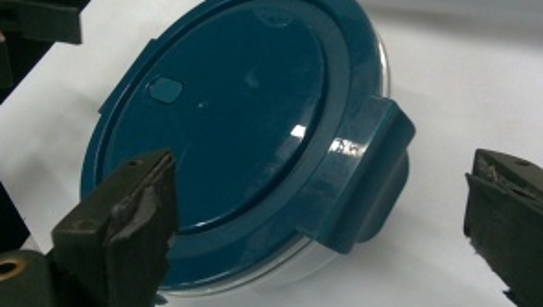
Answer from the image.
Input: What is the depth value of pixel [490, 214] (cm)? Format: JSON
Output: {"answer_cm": 8.5}
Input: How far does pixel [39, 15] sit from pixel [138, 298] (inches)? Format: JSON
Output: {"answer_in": 9.8}
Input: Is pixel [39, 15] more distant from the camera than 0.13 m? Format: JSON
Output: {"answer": true}
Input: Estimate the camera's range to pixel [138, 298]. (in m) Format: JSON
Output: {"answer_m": 0.076}
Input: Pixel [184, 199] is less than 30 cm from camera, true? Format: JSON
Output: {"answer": true}
